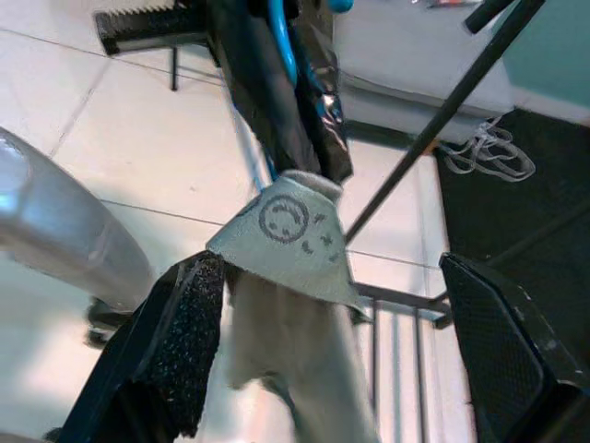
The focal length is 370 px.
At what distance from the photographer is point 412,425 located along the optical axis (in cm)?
86.0

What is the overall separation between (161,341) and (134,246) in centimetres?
47.9

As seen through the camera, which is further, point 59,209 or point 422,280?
point 422,280

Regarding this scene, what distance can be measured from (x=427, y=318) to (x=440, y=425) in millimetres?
251

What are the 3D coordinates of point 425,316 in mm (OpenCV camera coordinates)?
(349, 262, 991)

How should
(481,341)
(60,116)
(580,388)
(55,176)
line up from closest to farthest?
(580,388)
(481,341)
(55,176)
(60,116)

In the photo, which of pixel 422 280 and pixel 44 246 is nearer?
pixel 44 246

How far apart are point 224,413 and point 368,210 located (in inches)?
22.39

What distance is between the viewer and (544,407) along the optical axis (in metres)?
0.070

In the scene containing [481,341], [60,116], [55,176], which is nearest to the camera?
[481,341]

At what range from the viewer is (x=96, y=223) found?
0.418 metres

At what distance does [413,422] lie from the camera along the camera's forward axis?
863 mm

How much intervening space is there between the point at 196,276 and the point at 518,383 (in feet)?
0.244

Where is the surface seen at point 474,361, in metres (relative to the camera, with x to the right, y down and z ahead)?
(0.045, 0.036, 0.092)

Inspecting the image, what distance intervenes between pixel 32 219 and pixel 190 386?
0.347 m

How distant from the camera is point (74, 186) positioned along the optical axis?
1.281 feet

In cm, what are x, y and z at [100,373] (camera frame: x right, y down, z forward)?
(-3.6, 2.9, 6.9)

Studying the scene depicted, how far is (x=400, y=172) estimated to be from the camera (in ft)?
1.785

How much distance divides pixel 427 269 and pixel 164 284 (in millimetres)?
1062

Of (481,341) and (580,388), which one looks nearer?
(580,388)

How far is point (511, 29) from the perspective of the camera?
355 millimetres

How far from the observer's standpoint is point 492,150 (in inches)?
52.67

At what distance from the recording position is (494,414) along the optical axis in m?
0.081
